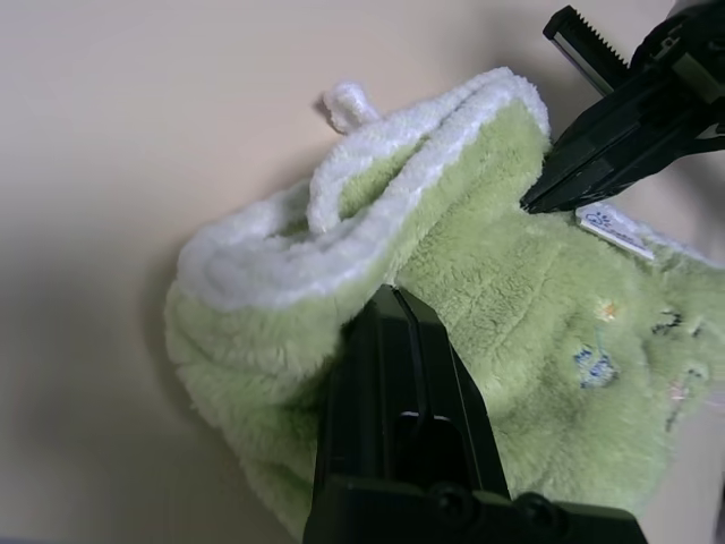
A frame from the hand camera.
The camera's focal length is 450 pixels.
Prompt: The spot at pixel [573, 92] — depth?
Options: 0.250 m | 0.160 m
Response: 0.250 m

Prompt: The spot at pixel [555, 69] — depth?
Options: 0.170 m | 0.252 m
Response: 0.252 m

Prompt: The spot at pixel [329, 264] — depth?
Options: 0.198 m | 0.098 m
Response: 0.098 m

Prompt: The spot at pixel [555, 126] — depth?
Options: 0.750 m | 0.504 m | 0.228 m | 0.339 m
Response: 0.228 m

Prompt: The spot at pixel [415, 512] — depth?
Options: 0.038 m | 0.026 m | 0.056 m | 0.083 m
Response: 0.056 m

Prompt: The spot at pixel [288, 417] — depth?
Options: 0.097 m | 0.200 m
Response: 0.097 m

